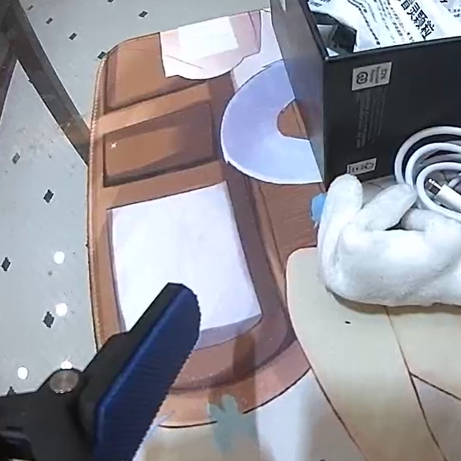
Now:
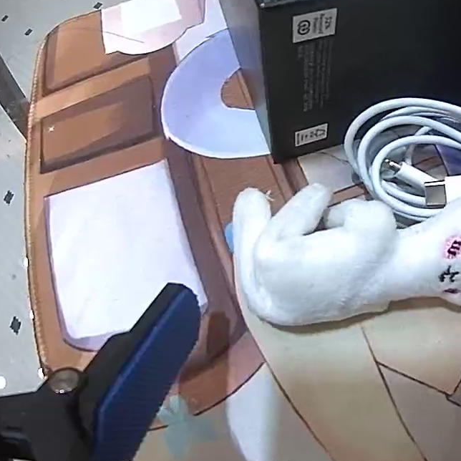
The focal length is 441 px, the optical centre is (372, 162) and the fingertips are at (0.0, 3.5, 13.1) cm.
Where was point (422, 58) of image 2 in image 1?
out of view
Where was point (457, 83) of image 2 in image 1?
out of view
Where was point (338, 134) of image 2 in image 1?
[386, 165]
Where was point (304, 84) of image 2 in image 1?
[359, 124]
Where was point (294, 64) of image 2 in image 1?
[351, 106]
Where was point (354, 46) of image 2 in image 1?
[405, 92]
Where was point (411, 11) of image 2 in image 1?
[457, 61]
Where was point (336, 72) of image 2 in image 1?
[387, 113]
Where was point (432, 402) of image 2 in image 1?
[456, 411]
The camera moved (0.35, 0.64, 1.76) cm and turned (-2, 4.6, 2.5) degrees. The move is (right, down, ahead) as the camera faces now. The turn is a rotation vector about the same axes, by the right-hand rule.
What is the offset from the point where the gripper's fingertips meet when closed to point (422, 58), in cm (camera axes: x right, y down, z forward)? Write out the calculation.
Match in image 1: out of view, so can't triangulate
Estimated depth ≈ 15.1 cm
Right of the camera = (x − centre x) × depth / focal length = (422 − 372) × 15.1 / 441 = 1.7 cm
Down from the camera = (y − centre y) × depth / focal length = (58 − 162) × 15.1 / 441 = -3.6 cm
Offset = (right, down, depth) − fingertips = (1.7, -3.6, 15.1) − (0.0, 3.5, 13.1) = (1.7, -7.1, 2.0) cm
If I closed now, would that point be between the fingertips? no
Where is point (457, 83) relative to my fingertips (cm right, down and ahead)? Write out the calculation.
Match in image 1: out of view, so can't triangulate
Estimated depth ≈ 17.3 cm
Right of the camera = (x − centre x) × depth / focal length = (457 − 372) × 17.3 / 441 = 3.3 cm
Down from the camera = (y − centre y) × depth / focal length = (83 − 162) × 17.3 / 441 = -3.1 cm
Offset = (right, down, depth) − fingertips = (3.3, -3.1, 17.3) − (0.0, 3.5, 13.1) = (3.3, -6.6, 4.2) cm
If I closed now, would that point be between the fingertips? no
